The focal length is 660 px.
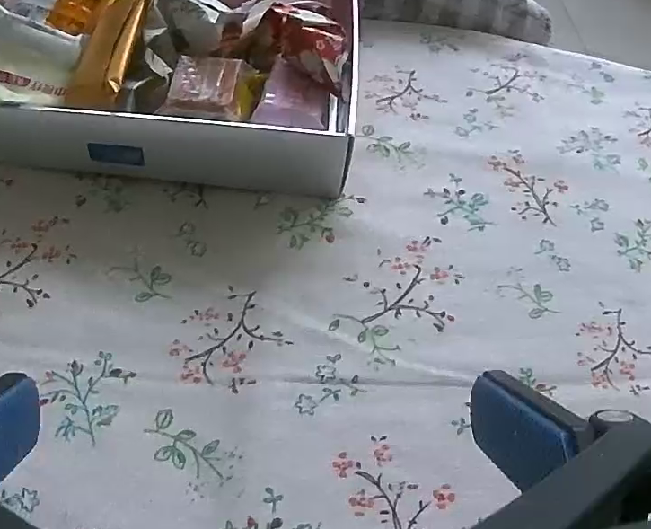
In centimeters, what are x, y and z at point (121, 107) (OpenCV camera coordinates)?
(-11.1, -8.6, 34.6)

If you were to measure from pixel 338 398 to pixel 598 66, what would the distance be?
0.38 metres

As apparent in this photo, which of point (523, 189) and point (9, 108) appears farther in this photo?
point (523, 189)

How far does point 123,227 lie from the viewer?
13.64 inches

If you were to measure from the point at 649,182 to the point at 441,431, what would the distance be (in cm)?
25.4

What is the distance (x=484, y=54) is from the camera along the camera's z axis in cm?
49.0

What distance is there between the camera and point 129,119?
1.080ft

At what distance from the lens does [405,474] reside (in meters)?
0.28

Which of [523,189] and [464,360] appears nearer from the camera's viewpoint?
[464,360]

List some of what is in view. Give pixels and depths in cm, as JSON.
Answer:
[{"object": "snacks", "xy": [117, 44], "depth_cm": 34.7}]

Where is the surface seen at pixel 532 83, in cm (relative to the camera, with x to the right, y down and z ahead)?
(16.0, -13.4, 47.6)

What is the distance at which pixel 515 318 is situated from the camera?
0.34 meters

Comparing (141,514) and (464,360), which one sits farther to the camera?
(464,360)

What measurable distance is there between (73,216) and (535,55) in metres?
0.37

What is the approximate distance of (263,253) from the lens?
0.34 metres

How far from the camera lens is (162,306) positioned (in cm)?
32.0

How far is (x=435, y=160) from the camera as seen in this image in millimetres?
405

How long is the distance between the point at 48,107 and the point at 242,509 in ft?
0.75
